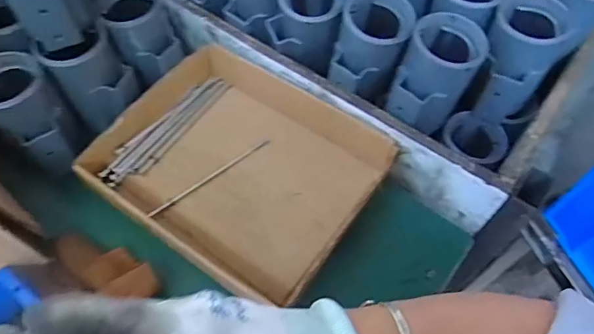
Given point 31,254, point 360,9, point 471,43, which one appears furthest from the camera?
point 360,9

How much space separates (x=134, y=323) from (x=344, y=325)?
4.49 inches

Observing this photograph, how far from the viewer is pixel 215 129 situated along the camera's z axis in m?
0.594

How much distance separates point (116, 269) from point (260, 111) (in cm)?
26.4

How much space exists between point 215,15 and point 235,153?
0.639 ft

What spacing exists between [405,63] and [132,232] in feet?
1.240

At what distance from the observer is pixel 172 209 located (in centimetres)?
54.5

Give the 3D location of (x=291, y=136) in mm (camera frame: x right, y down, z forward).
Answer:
(-7, -40, 596)

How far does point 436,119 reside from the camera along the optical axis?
55.4 centimetres

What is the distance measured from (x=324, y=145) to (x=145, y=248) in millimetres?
254

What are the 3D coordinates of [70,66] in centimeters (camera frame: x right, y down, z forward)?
(-26.2, -11.6, 52.9)

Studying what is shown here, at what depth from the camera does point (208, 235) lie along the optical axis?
53.1cm

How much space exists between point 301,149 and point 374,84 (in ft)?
0.405

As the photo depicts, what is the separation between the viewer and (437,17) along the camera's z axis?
0.527 m

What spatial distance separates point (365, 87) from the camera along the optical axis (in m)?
0.588

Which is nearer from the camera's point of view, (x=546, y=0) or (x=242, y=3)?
(x=546, y=0)

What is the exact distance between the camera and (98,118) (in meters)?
0.581

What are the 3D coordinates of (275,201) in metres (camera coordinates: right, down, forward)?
(-0.026, 0.042, 0.564)

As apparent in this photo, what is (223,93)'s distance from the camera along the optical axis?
61.7cm

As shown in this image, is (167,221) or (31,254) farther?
(167,221)

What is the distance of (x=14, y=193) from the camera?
1.794 feet

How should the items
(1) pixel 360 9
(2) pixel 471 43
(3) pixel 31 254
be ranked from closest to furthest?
(3) pixel 31 254 → (2) pixel 471 43 → (1) pixel 360 9

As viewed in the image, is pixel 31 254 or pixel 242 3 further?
pixel 242 3
